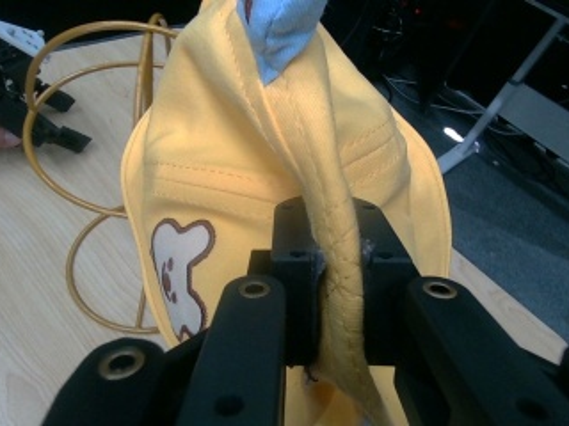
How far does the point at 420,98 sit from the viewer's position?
1.778 metres

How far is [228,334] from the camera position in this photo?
2.37 inches

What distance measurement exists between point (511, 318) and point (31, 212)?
22.44 inches

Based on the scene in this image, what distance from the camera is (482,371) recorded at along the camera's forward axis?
0.052 meters

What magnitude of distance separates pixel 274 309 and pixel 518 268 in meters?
1.576

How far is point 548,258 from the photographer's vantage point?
4.769 feet

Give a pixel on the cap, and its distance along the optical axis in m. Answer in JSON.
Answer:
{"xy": [265, 178], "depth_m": 0.124}

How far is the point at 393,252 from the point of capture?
0.266 ft

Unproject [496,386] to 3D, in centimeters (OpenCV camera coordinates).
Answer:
(2.8, 2.3, 5.0)

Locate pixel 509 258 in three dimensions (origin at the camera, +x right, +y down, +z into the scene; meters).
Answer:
(0.824, 0.166, 1.406)

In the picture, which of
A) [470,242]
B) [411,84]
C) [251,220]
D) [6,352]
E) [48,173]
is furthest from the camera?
[411,84]

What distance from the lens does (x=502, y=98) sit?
1491 millimetres

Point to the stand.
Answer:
[34, 151]

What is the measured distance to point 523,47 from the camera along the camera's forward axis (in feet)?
5.301

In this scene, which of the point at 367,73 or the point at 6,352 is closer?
the point at 6,352

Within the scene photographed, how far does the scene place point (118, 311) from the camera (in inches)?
14.59

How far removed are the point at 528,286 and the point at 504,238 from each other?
203 millimetres

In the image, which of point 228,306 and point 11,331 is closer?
point 228,306
